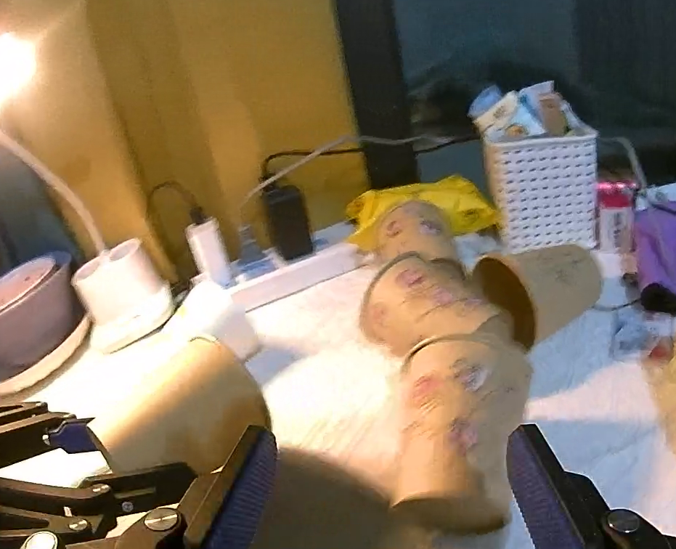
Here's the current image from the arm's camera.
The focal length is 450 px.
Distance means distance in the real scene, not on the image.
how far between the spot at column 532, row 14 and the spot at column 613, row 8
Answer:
About 7.3 inches
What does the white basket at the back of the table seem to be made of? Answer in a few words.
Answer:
White plastic, it appears
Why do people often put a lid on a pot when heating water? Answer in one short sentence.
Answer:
A lid traps heat so the water boils faster.
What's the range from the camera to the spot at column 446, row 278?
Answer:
About 11.6 inches
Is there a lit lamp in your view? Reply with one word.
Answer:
Yes
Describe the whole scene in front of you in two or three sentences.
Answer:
Several brown paper cups, some printed with small floral-looking designs, lie on a table with a white covering. Behind them are a white power strip with plugs and cables, a yellow crumpled packet and a white basket full of small items. A lamp glows on the left, and the two dark jaws of my gripper reach in from the bottom.
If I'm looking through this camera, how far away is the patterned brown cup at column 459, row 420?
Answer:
About 7.2 inches
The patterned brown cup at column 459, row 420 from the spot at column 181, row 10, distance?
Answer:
About 16.7 inches
